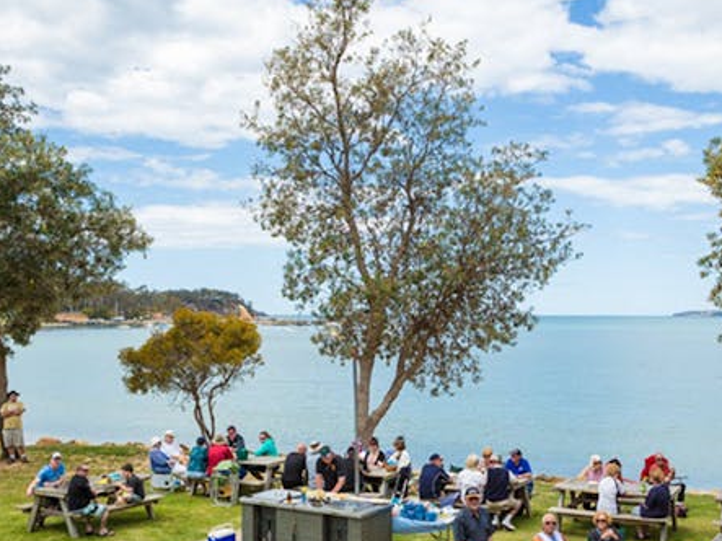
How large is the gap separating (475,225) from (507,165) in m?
1.73

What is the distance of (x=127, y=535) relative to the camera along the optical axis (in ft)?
40.1

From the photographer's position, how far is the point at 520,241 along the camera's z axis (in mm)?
18497

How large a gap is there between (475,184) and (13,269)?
36.1ft

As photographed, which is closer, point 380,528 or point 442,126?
point 380,528

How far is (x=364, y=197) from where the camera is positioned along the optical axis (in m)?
19.4

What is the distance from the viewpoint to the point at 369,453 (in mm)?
15891

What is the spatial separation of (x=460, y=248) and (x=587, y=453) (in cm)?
1898

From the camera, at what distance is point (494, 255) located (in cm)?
1832

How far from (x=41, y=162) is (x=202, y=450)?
8.06 m

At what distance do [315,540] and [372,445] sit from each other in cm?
667

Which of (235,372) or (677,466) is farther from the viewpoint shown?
(677,466)

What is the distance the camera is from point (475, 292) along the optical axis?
18.8m

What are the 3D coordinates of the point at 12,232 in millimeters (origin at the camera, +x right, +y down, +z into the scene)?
(-8225, -863, 19777)

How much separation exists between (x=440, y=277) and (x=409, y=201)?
2.16 metres

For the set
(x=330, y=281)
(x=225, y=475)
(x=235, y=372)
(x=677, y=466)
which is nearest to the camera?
(x=225, y=475)

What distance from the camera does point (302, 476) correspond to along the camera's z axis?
13.7 metres

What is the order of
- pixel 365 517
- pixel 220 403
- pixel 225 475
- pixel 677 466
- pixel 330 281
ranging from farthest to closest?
pixel 220 403, pixel 677 466, pixel 330 281, pixel 225 475, pixel 365 517

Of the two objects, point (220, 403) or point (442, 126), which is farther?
point (220, 403)

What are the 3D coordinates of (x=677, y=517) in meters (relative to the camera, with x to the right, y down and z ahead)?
(5.55, 4.32, 13.35)

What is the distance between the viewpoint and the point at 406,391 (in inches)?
2658

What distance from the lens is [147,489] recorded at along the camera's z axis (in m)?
16.1

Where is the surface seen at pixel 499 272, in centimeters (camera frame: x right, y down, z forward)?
(326, 6, 1858)
